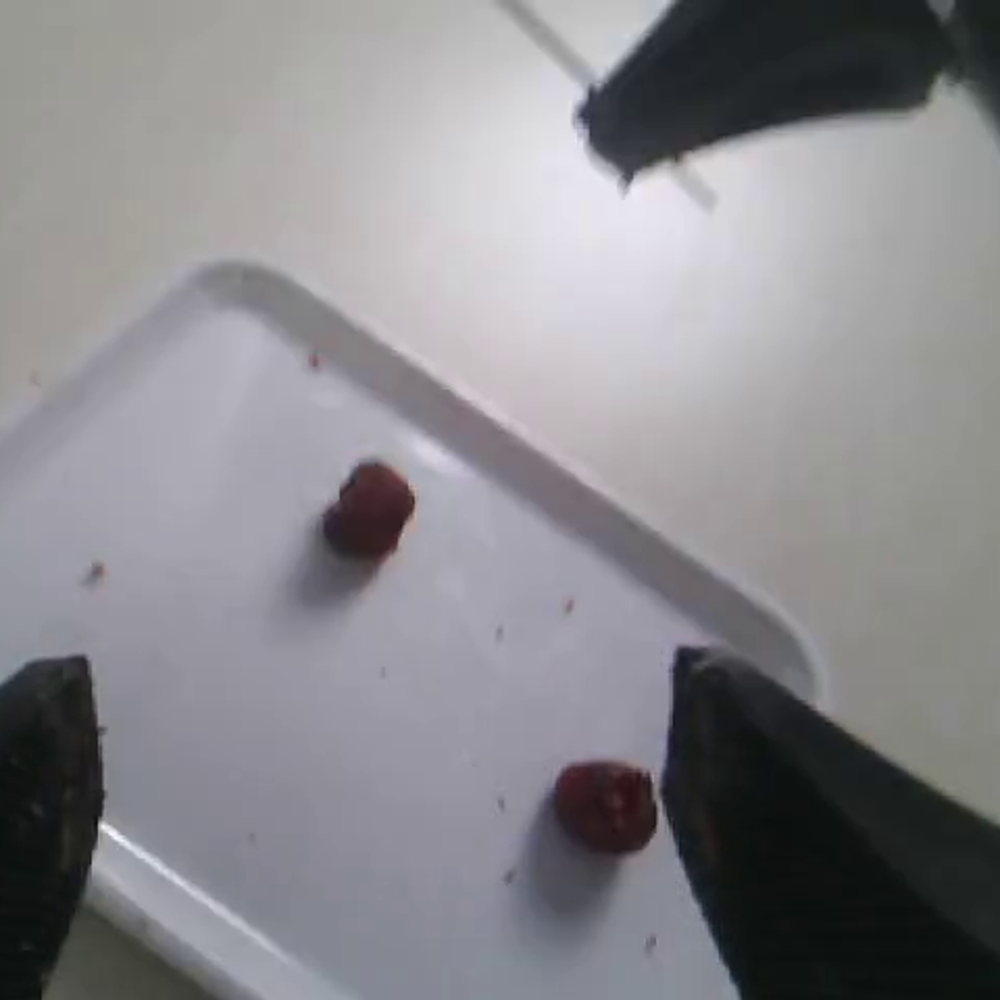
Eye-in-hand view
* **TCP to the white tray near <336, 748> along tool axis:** 5.3 inches
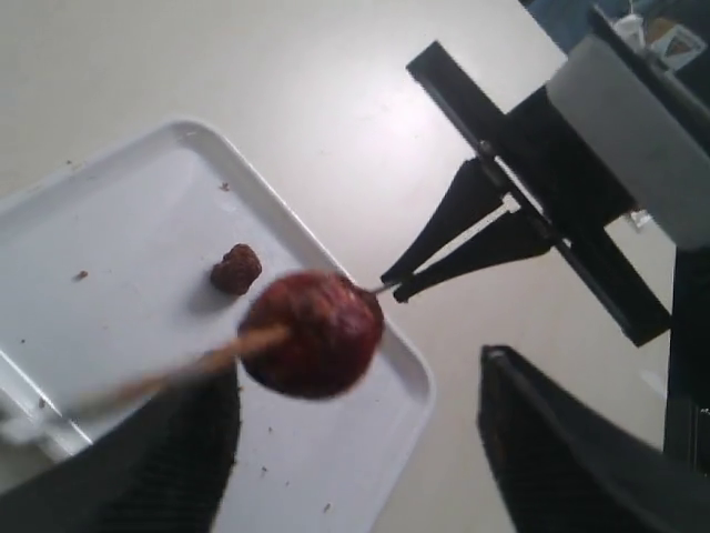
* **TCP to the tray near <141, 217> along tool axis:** 8.0 inches
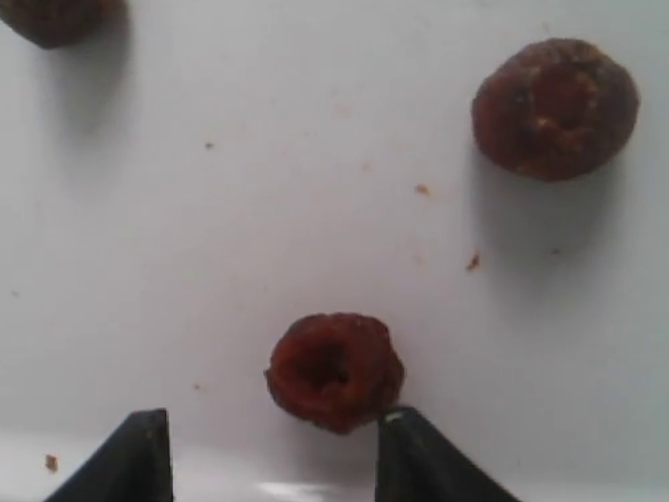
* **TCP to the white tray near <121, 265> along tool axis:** 2.1 inches
